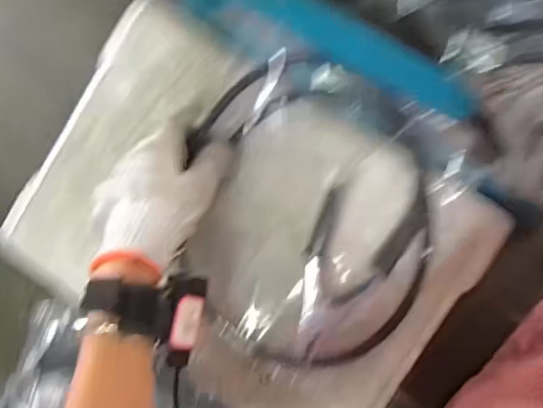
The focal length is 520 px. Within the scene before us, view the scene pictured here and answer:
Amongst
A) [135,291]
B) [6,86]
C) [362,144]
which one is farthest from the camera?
[6,86]

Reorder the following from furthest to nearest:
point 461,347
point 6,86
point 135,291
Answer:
point 6,86 > point 461,347 > point 135,291

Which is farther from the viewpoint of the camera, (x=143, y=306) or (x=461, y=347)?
(x=461, y=347)

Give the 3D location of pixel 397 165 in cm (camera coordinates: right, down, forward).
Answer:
(10.7, -3.3, 43.5)

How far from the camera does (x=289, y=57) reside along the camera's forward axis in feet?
1.477

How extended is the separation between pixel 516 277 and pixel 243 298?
26.1cm

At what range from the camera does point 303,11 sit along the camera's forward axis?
0.451 meters

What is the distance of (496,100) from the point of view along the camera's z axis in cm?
35.0

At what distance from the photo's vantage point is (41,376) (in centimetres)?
50.7

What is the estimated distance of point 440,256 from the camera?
43.5 centimetres

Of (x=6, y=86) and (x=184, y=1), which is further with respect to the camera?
(x=6, y=86)

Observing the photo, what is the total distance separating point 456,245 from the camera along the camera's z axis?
43.3 centimetres

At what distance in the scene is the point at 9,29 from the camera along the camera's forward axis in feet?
2.050

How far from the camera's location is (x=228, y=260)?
47.0cm

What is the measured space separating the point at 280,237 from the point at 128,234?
146 millimetres

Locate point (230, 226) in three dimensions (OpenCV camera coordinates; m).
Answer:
(-0.037, 0.020, 0.468)

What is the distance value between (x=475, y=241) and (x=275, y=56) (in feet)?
0.759

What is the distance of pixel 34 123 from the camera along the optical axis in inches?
24.95

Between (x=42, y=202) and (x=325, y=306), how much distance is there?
292 millimetres

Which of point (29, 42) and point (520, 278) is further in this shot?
point (29, 42)

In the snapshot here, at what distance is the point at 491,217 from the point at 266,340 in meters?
0.224

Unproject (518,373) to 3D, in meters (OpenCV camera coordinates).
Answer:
(0.202, 0.139, 0.412)

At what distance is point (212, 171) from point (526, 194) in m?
0.239
